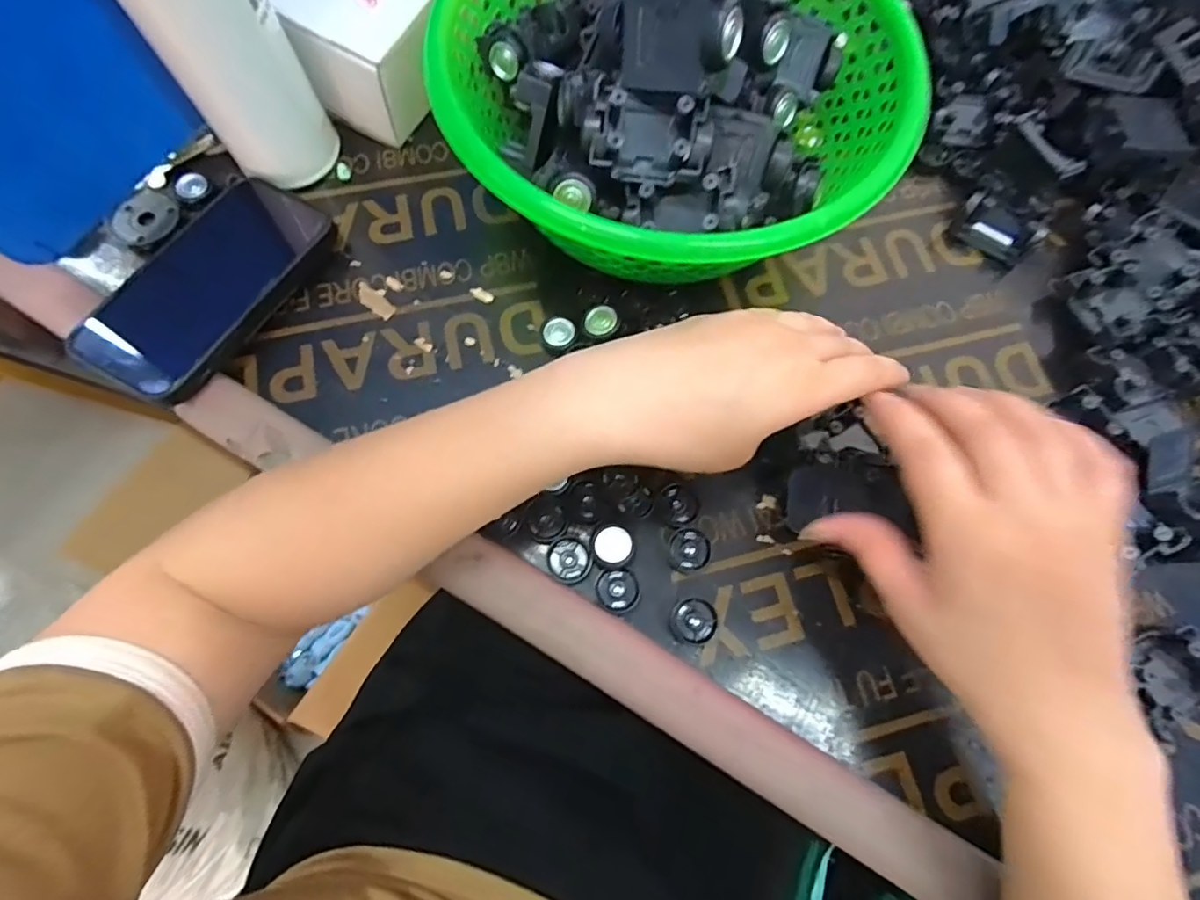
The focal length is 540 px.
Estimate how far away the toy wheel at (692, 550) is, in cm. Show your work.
Endpoints: (687, 528), (687, 572)
True size: about 2.4 cm
Size in pixels = 572 - 528 = 44 px
Distance = focal length * true size / size in pixels = 540 * 2.4 / 44 = 29.5 cm
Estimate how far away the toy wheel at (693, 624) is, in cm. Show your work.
Endpoints: (669, 622), (717, 622)
True size: about 2.6 cm
Size in pixels = 717 - 669 = 48 px
Distance = focal length * true size / size in pixels = 540 * 2.6 / 48 = 29.2 cm
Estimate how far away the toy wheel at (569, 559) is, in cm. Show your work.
Endpoints: (569, 538), (569, 585)
True size: about 2.5 cm
Size in pixels = 585 - 538 = 47 px
Distance = focal length * true size / size in pixels = 540 * 2.5 / 47 = 28.7 cm
